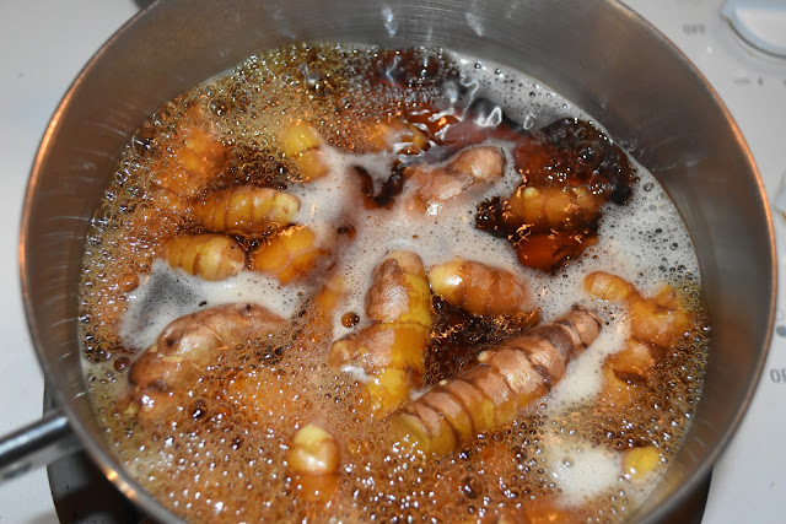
Question: Tell me the width of the orange turmeric root at (x=495, y=384) in the real world.
Answer: 1.9 cm

